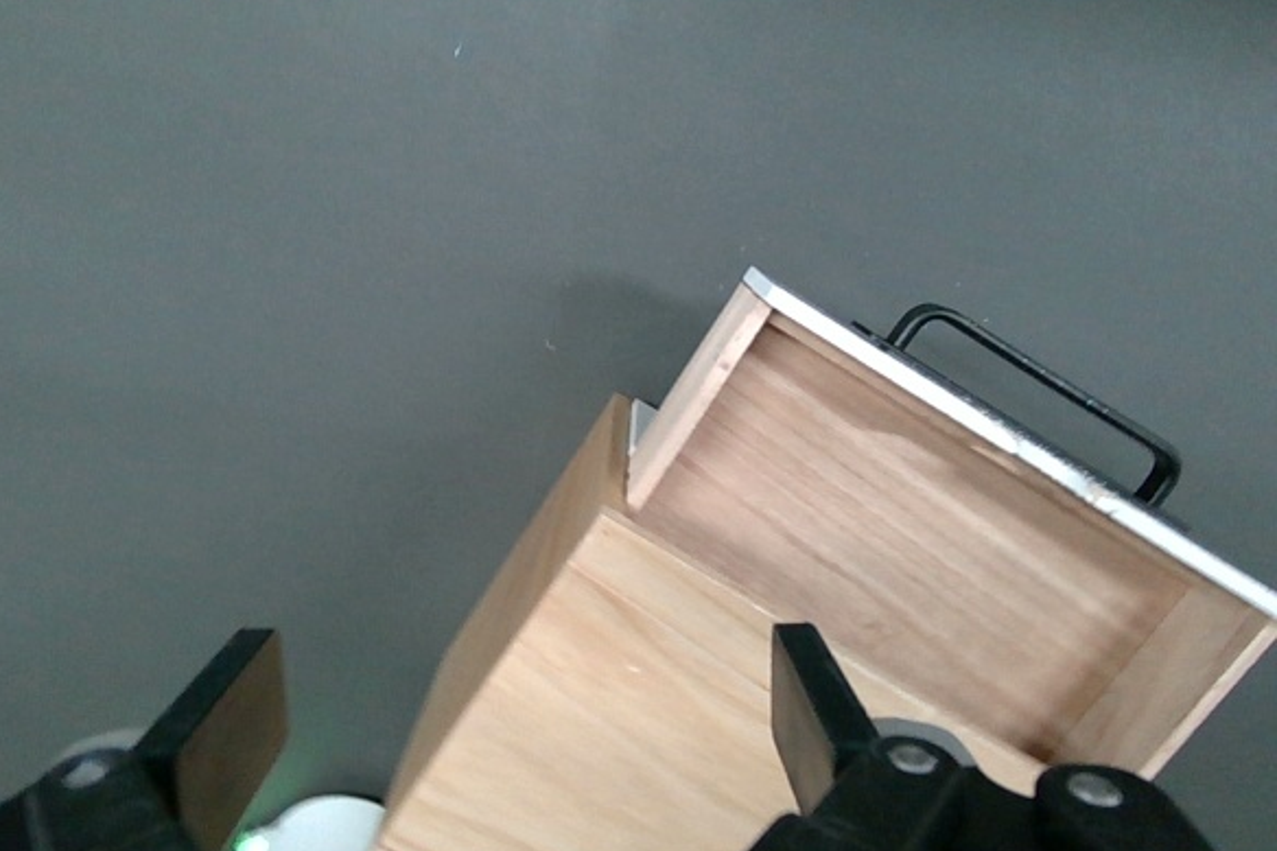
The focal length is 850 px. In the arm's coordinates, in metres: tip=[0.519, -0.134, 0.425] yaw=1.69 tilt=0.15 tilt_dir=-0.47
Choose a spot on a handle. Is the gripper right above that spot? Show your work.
Handle: at (1162, 478)
Where the gripper would land: (621, 318)
Error right in the picture ≈ 0.287 m
Error up in the picture ≈ -0.062 m
Picture right, in the arm's axes = (cos(yaw), sin(yaw)) = (cos(1.69), sin(1.69)) = (-0.119, 0.993)
Picture up, in the arm's axes = (-sin(yaw), cos(yaw)) = (-0.993, -0.119)
Move = error right × picture right + error up × picture up = 0.287 × (-0.119, 0.993) + (-0.062) × (-0.993, -0.119) = (0.027, 0.292) m
Target = tip + move = (0.519, -0.134) + (0.027, 0.292) = (0.546, 0.158) m
Distance to move = √(0.027² + 0.292²) = 0.293 m
Lined up (within 0.02 m)? 0.293 ≥ 0.02, so no
